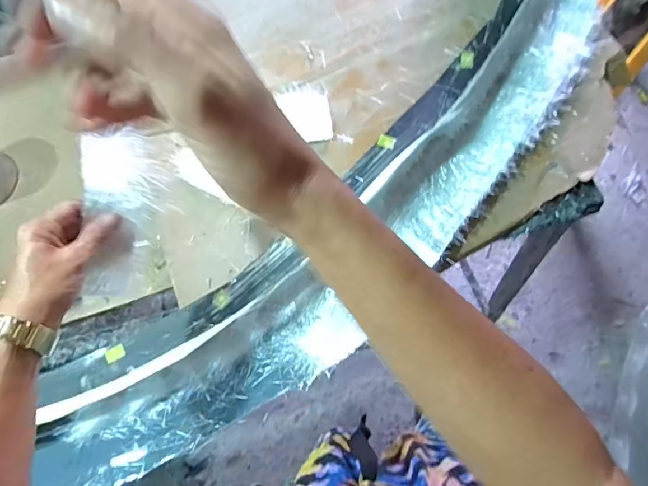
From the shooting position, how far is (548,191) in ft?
2.044

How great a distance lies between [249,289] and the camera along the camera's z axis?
620mm

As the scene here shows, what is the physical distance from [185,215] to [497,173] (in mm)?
479

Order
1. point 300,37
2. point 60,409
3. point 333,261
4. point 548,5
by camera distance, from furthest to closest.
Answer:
point 300,37
point 548,5
point 60,409
point 333,261

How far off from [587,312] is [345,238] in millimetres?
1403

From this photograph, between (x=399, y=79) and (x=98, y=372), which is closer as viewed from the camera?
(x=98, y=372)

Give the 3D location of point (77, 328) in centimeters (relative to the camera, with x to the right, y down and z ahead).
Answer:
(-37.4, 13.1, 71.5)

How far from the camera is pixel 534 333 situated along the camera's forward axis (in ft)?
4.378

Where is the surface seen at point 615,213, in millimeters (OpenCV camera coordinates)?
(970, -98, 1388)

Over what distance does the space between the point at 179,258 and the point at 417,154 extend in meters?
0.400

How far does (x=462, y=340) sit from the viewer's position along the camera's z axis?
0.715ft

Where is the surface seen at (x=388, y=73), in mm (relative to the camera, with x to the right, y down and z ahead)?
(113, -294, 758)

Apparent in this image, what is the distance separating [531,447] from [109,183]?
41.7cm

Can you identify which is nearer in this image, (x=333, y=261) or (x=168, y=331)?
(x=333, y=261)

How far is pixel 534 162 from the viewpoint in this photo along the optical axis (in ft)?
2.114

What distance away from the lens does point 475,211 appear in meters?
0.612

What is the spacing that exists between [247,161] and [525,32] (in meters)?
0.662

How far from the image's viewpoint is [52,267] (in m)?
0.392

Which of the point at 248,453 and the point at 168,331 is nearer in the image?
the point at 168,331

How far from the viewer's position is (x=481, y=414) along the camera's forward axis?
0.749 feet

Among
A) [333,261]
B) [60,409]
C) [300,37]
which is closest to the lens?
[333,261]

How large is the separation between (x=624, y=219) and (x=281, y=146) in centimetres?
155.7

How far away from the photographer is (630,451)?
1.087 m
